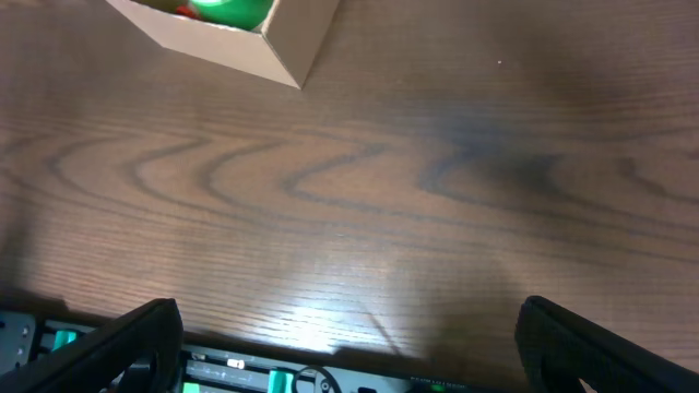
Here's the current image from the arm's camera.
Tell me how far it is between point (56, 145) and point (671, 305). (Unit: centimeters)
64.7
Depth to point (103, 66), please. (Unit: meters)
0.437
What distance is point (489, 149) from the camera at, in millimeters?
327
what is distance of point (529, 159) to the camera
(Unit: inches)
12.5
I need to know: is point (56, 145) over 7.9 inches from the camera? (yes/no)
yes
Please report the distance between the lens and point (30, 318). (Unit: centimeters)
35.9
